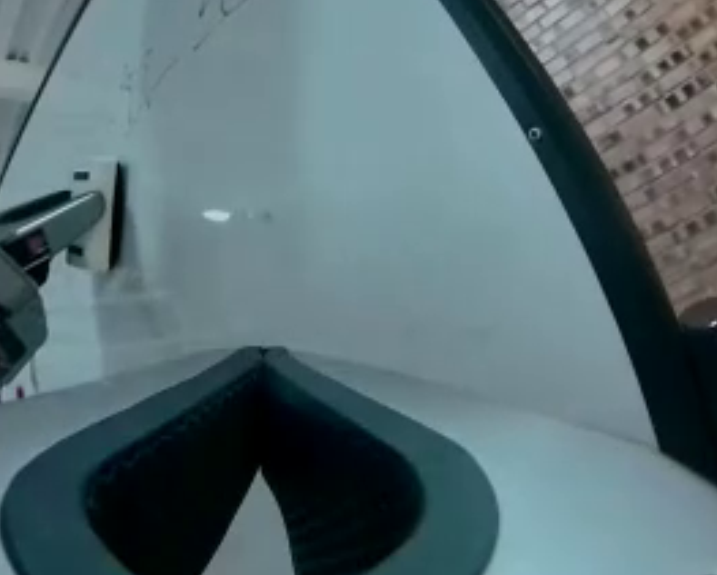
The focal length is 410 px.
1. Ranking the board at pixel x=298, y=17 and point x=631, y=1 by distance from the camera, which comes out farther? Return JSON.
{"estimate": "point x=631, y=1"}
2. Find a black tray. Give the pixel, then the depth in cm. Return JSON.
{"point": null, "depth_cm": null}
